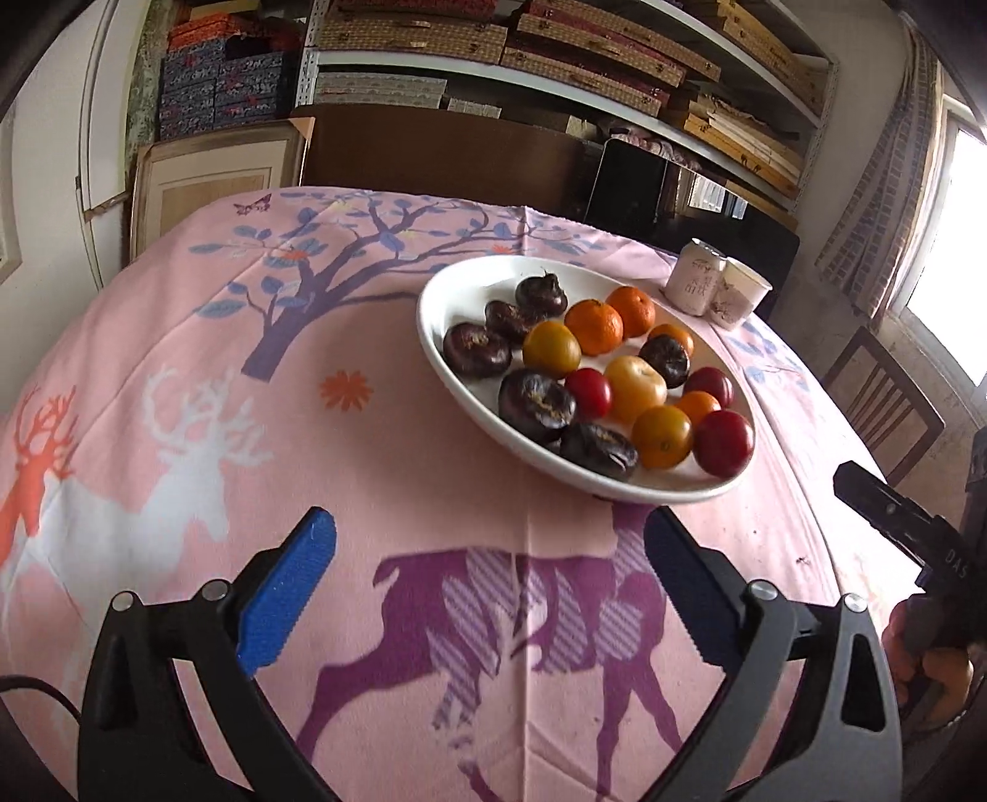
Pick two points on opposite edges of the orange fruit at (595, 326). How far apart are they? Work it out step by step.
Real size ≈ 4.2 cm
Edges: (580, 301), (611, 350)
Apparent size = √((611 − 580)² + (350 − 301)²) = 58 px
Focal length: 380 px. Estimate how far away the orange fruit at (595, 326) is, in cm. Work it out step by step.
Distance from the camera = focal length × real size ÷ apparent size = 380 × 4.2 ÷ 58 = 27.5 cm
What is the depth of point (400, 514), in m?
0.163
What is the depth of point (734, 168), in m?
0.974
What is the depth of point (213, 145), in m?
0.689
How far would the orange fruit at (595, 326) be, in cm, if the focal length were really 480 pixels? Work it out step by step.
Distance from the camera = focal length × real size ÷ apparent size = 480 × 4.2 ÷ 58 = 34.8 cm
